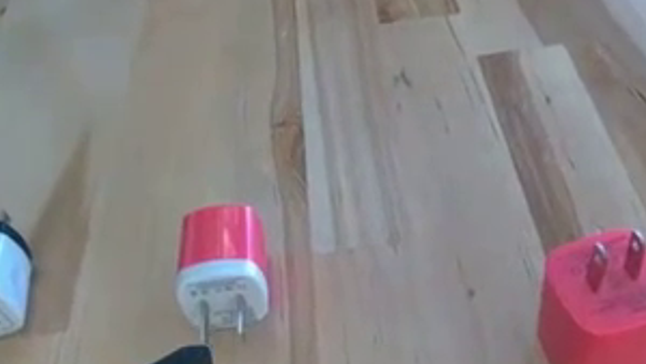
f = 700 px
Can you tell how far point <343, 184> is from the camera in millimetres? No need to be exact. Write numbers in words.

Three hundred millimetres.

Say whether point <76, 57> is located less than 200 millimetres from the camera that shot this.

No.

Looking at this photo, what's the depth of point <186, 240> in millimetres? No need to be exact. Write numbers in words.

Two hundred fifty-two millimetres.

closer one? point <9, 143> / point <371, 294>

Point <371, 294>.

Verify: point <638, 212> has smaller depth from the camera than point <153, 24>.

Yes.

